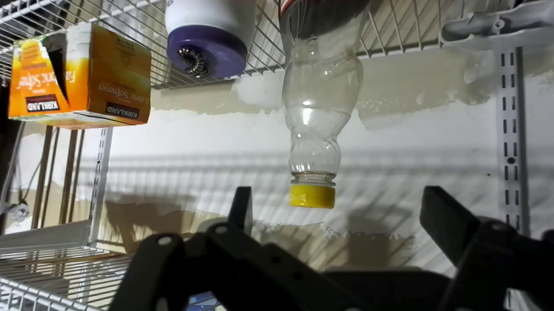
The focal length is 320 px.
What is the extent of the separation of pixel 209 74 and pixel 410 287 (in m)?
0.370

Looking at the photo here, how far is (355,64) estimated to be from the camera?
26.7 cm

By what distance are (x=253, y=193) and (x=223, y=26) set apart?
13.54 inches

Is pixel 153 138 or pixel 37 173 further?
pixel 37 173

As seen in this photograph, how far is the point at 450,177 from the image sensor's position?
1.499ft

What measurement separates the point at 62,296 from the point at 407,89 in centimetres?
56.2

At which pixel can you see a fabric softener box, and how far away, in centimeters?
[108, 77], 46.0 centimeters

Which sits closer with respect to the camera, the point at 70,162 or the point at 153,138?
the point at 153,138

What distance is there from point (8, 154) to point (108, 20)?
3.002ft

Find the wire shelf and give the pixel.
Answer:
(389, 26)

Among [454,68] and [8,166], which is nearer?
[454,68]

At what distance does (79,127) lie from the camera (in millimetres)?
539

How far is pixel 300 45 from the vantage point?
27.0 centimetres

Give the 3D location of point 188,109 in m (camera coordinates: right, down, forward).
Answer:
(-0.208, -0.110, 0.728)

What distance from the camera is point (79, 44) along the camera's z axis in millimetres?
443

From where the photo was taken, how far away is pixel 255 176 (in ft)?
2.015

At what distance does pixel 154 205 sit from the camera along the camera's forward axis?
0.728 m

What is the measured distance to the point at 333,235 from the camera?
52.2 centimetres

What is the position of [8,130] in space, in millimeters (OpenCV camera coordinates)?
(-935, -94, 1100)
